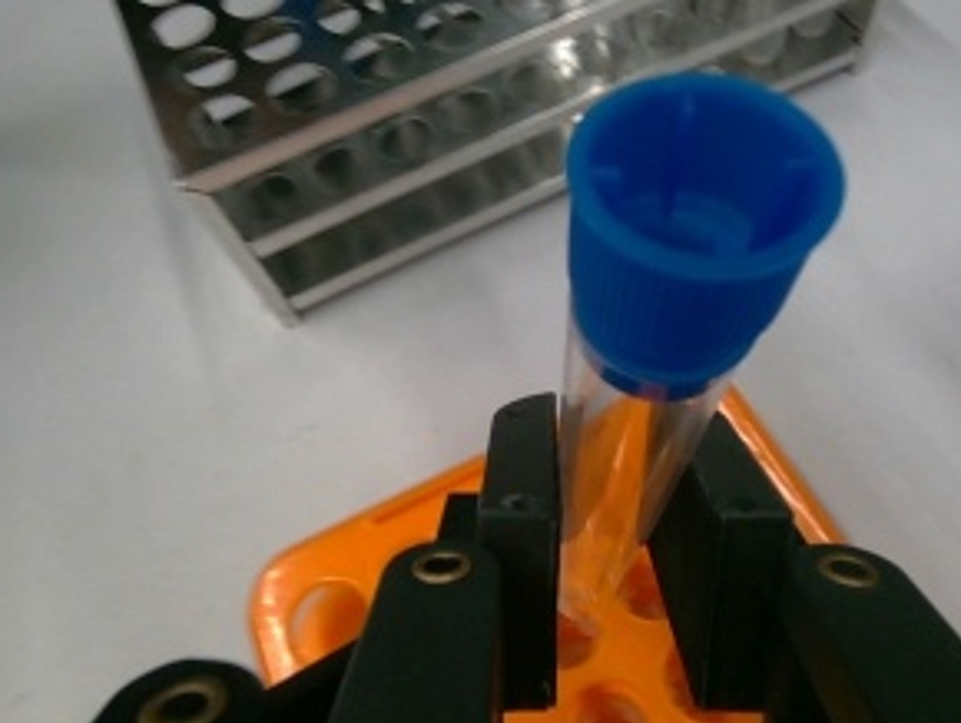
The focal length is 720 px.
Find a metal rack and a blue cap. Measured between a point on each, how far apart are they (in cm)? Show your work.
Metal rack: at (366, 117), depth ≈ 19.9 cm
Blue cap: at (704, 160), depth ≈ 5.0 cm
Offset across the image ≈ 8.4 cm
Depth offset = 19.9 - 5.0 = 14.9 cm
Distance = sqrt(offset across the image^2 + depth offset^2) = sqrt(8.4^2 + 14.9^2) = 17.1 cm
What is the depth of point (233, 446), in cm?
23.6
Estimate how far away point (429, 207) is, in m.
0.250
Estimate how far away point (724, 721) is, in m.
0.141
